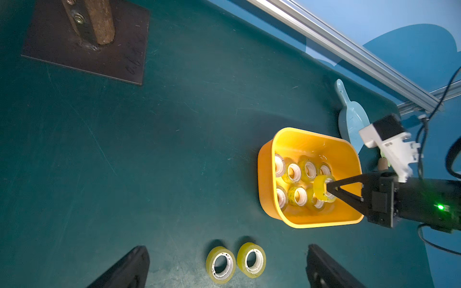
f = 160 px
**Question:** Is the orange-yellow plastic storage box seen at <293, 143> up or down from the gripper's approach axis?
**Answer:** down

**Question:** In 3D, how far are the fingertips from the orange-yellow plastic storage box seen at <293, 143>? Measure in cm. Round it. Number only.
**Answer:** 30

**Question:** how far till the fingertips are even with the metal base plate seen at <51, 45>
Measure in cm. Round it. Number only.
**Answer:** 20

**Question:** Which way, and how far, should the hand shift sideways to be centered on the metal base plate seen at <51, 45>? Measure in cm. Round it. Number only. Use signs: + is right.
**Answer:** -25

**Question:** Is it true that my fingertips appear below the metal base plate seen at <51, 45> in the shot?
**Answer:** yes

